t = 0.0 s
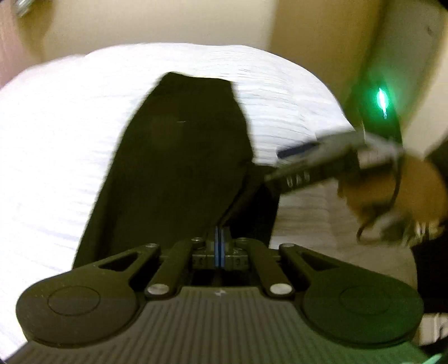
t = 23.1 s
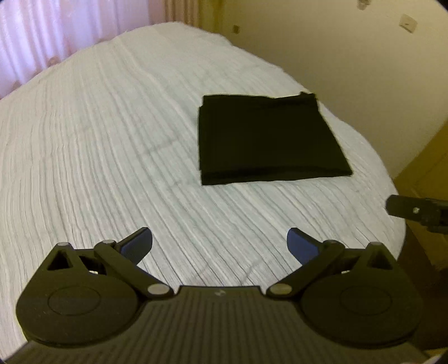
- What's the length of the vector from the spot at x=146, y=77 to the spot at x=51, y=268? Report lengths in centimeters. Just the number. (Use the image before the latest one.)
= 42.3
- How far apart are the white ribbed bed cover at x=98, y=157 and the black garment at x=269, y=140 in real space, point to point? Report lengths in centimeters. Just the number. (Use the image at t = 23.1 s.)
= 42.4
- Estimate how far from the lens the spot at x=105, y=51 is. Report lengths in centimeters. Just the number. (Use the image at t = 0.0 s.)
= 60.6
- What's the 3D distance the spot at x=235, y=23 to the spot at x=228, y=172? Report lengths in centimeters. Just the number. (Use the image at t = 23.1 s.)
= 183.1
